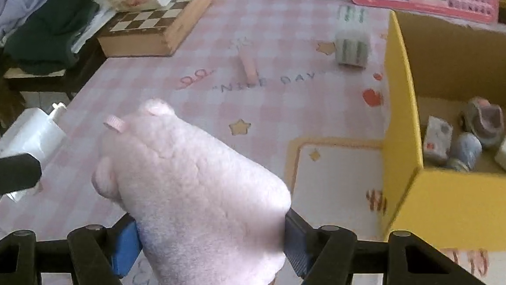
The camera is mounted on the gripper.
Prompt: Is the breadth of the pink plush toy smaller than 7 cm? Reply YES or NO.
Response: YES

Prompt: Pick the farther one: the pink plush toy or the yellow box.
Response: yellow box

